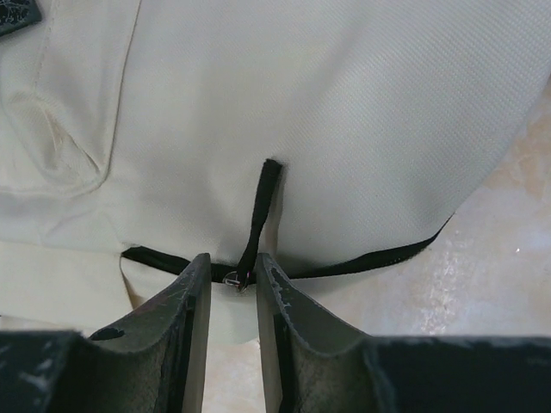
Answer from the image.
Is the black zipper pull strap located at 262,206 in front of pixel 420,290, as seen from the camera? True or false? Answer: true
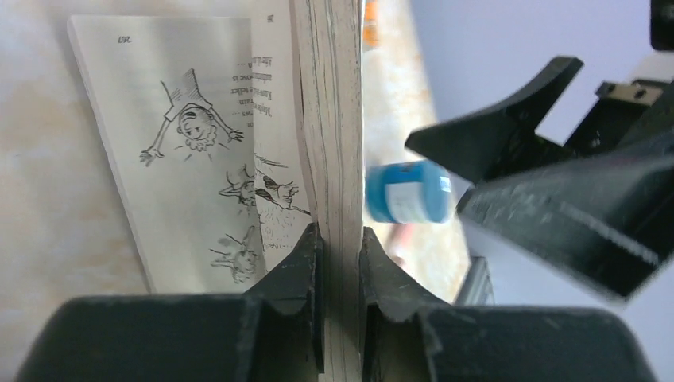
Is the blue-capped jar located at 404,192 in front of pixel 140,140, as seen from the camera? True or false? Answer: false
